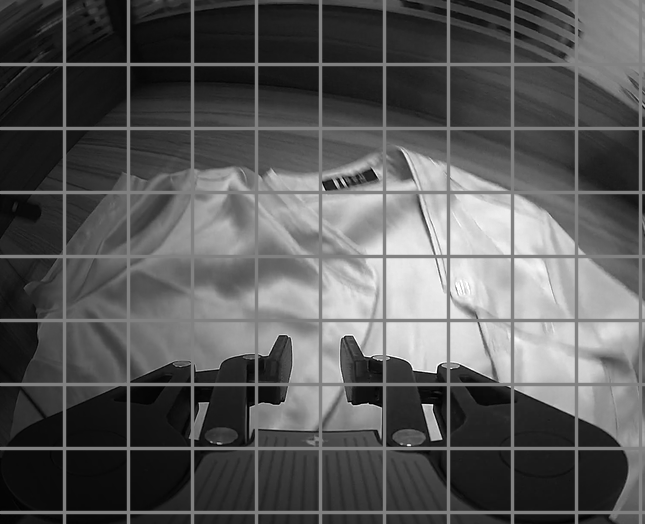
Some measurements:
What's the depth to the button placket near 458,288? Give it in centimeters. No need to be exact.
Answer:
about 23 centimeters
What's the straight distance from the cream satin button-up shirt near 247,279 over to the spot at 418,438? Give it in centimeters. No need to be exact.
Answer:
about 20 centimeters
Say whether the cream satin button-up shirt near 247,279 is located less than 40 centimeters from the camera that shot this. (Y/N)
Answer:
Y
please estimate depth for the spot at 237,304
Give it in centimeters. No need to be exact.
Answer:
about 23 centimeters
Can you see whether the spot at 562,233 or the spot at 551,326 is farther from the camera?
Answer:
the spot at 562,233
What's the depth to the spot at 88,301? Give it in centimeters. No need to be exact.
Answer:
about 24 centimeters
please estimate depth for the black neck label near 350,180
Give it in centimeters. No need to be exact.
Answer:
about 29 centimeters
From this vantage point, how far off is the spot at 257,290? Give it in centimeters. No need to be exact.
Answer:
about 24 centimeters
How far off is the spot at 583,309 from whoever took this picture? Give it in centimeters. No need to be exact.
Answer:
about 21 centimeters
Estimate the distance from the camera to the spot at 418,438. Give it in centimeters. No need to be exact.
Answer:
about 5 centimeters
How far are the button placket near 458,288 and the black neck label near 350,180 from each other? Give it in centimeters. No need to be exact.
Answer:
about 14 centimeters
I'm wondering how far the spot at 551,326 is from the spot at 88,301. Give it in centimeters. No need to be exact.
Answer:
about 41 centimeters
